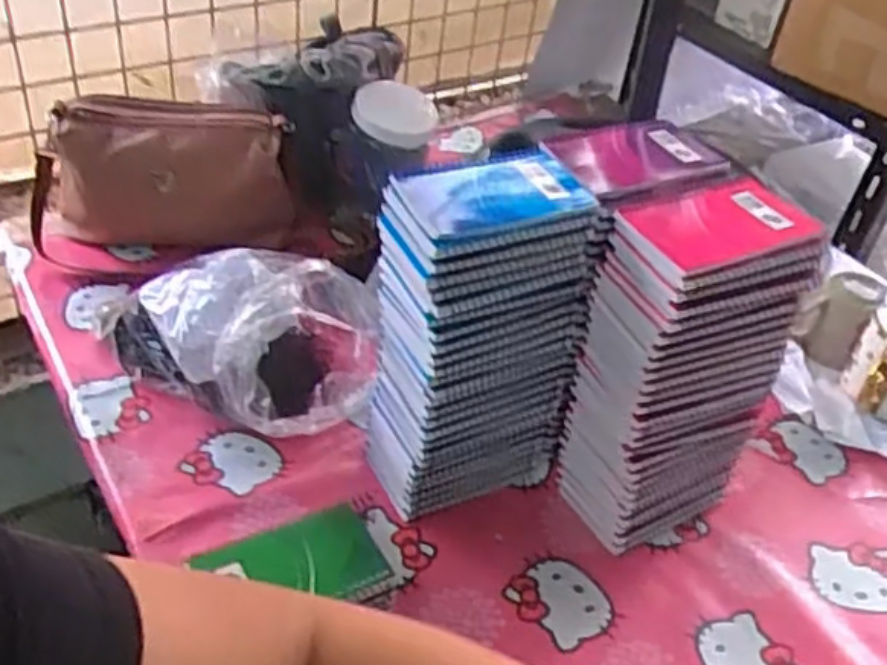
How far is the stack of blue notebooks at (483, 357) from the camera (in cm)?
75.6
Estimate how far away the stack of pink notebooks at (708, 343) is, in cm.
76.1
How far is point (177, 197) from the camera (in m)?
0.98
